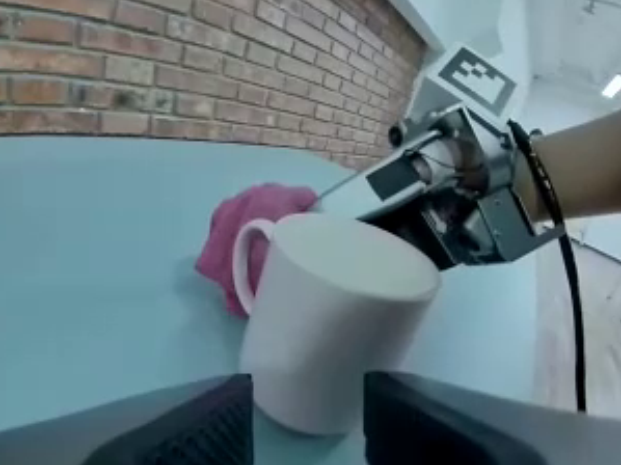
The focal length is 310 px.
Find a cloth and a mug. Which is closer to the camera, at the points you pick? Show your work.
Cloth: pixel (223, 237), depth ≈ 20.1 cm
Mug: pixel (331, 310), depth ≈ 11.1 cm
Compare the depths: 11.1 < 20.1
Answer: mug
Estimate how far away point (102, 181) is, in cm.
37.9
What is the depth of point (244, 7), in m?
0.706
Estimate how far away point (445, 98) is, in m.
0.188
